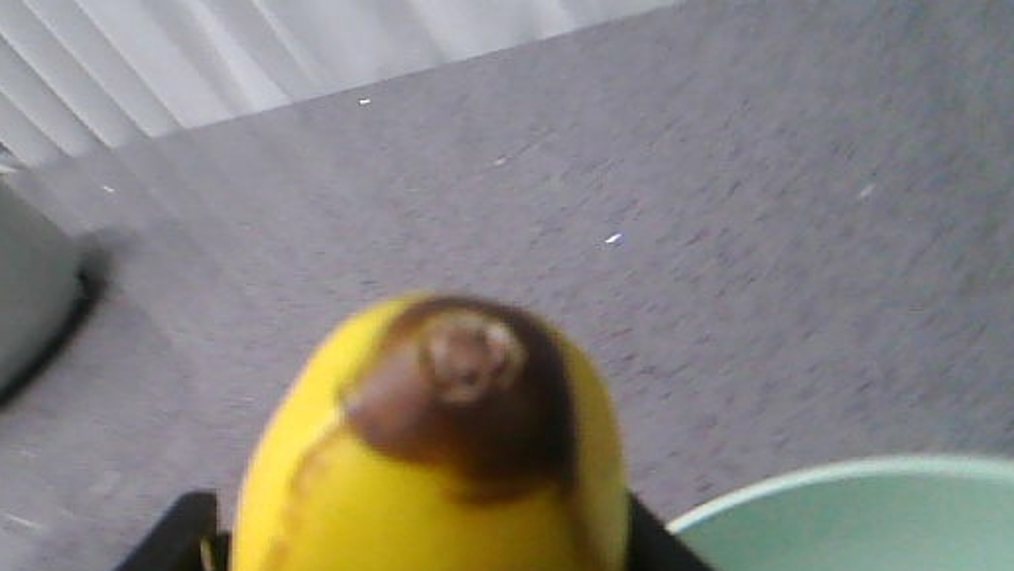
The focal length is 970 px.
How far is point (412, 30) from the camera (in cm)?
80.8
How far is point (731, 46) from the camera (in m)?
0.587
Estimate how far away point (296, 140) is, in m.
0.893
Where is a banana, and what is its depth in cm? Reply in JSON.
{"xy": [434, 516], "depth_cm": 7.3}
